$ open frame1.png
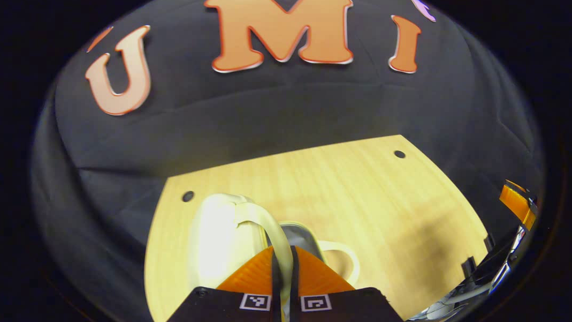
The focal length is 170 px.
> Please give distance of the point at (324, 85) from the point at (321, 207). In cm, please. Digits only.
42.9
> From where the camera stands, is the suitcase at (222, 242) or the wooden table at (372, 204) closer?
suitcase
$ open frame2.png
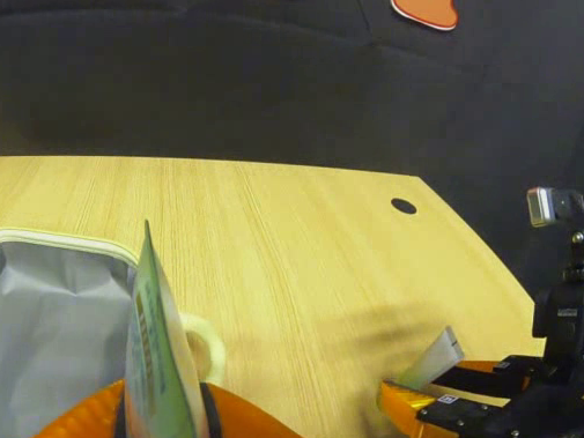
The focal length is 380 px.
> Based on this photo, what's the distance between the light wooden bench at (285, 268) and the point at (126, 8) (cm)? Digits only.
50.5
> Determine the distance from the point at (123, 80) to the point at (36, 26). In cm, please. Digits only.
18.8
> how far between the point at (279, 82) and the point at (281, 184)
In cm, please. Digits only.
21.6
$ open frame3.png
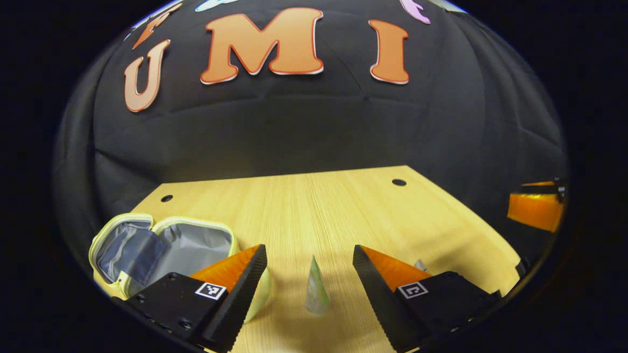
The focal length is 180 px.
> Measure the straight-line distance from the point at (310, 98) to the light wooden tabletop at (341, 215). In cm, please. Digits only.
41.3
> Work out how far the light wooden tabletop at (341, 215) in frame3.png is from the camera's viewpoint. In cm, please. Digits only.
42.4
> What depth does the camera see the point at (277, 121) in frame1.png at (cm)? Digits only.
54.5
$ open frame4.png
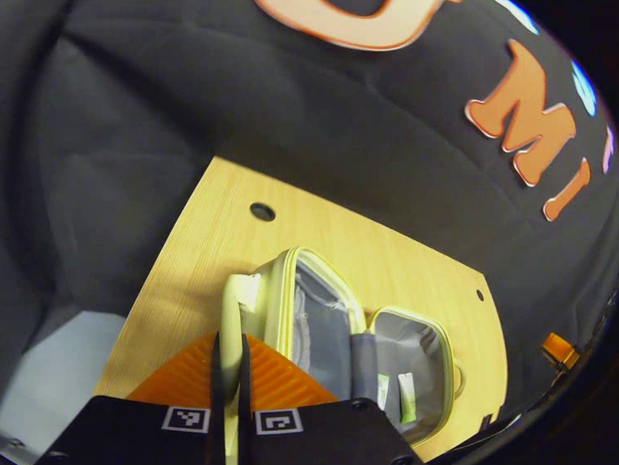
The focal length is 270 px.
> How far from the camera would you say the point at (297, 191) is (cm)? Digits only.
67.1
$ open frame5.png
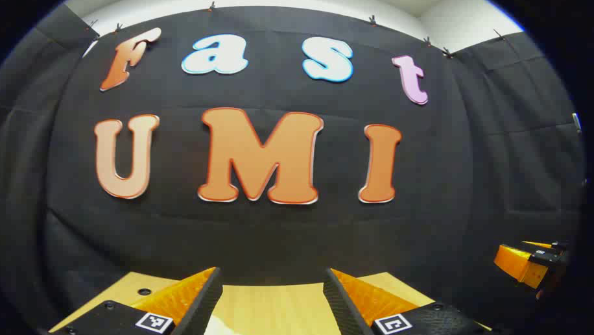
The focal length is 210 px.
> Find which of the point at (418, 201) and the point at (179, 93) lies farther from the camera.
point at (418, 201)
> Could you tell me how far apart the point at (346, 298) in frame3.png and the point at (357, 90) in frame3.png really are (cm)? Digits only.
63.7
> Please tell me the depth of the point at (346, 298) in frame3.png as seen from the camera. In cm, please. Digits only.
20.8
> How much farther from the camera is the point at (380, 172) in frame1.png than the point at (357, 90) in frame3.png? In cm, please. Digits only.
8.9
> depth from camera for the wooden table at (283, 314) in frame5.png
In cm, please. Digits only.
46.7
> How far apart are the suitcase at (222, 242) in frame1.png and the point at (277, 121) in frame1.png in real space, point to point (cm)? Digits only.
47.3
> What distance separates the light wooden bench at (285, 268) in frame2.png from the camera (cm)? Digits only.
49.7
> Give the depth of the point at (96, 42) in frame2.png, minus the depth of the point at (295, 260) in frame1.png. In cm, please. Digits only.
36.1
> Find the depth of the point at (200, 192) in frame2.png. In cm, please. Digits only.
61.7
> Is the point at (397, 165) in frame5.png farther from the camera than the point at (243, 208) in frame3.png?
Yes.
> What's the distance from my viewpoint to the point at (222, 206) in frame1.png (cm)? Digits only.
16.6
